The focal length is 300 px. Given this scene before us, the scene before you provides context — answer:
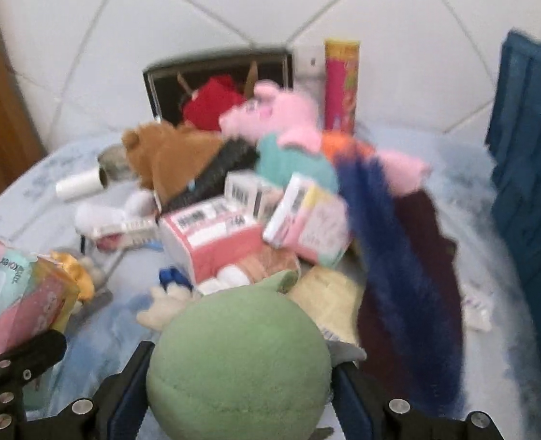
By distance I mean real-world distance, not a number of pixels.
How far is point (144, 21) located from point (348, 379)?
2.520 ft

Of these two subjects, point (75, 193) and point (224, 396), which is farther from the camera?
point (75, 193)

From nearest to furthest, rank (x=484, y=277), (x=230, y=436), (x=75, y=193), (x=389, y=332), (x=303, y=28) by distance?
1. (x=230, y=436)
2. (x=389, y=332)
3. (x=484, y=277)
4. (x=75, y=193)
5. (x=303, y=28)

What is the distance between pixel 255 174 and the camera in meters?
0.335

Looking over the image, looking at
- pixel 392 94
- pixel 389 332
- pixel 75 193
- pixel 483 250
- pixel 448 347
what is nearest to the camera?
pixel 448 347

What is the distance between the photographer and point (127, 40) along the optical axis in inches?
22.67

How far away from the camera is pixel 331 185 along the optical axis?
33.3 centimetres

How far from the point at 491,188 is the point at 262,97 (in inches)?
18.62

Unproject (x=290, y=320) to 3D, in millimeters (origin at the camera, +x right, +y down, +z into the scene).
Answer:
(7, 31, 91)

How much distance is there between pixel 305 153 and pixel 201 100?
25.2 cm

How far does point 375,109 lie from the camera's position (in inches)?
26.18

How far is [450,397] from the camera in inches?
6.88

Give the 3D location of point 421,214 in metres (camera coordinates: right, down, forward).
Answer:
(0.152, -0.010, 0.275)

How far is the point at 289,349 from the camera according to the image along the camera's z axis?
8.4 centimetres

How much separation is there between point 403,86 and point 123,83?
27.06 inches

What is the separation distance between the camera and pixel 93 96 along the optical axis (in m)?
0.672

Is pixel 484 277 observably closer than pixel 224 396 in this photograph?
No

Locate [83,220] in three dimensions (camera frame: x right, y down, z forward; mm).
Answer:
(-254, -7, 353)

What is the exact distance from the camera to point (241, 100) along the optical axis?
49.0 centimetres

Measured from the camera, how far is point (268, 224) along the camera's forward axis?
0.311 metres

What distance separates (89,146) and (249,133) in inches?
22.03

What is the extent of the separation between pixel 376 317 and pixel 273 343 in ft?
0.621
